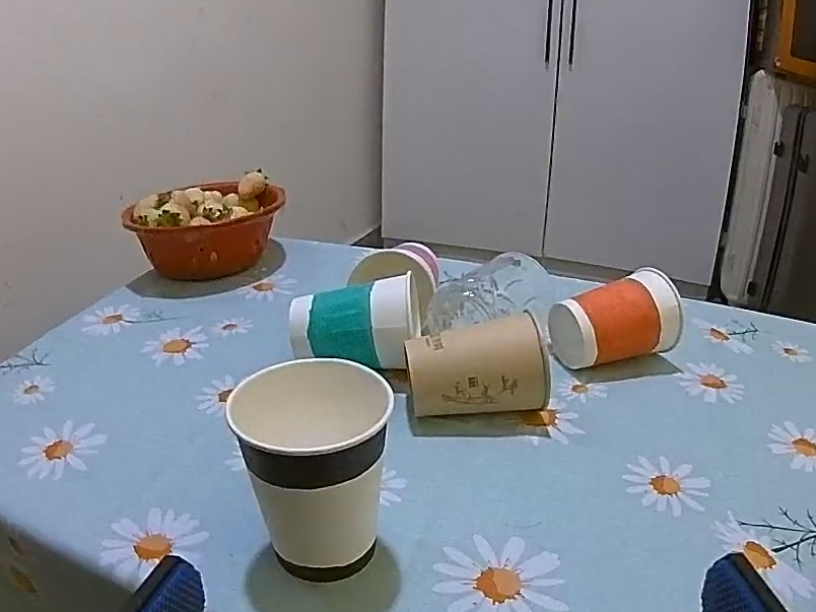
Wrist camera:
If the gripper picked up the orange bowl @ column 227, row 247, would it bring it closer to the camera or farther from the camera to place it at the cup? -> closer
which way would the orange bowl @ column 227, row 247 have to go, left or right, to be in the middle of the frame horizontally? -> right
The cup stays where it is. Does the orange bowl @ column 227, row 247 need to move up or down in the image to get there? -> down
